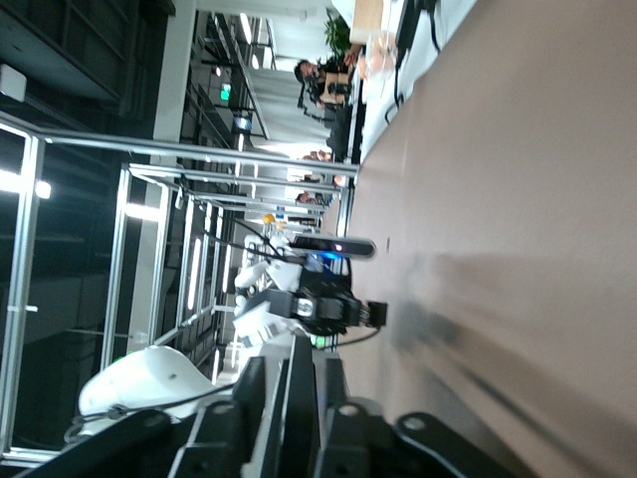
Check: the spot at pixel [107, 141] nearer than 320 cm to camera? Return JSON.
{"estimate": true}
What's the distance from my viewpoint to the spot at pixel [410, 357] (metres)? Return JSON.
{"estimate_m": 0.523}
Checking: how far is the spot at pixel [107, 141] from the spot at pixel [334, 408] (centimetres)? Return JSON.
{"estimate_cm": 145.8}
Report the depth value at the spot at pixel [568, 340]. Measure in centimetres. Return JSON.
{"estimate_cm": 22.3}
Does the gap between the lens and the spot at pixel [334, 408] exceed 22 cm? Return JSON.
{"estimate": false}
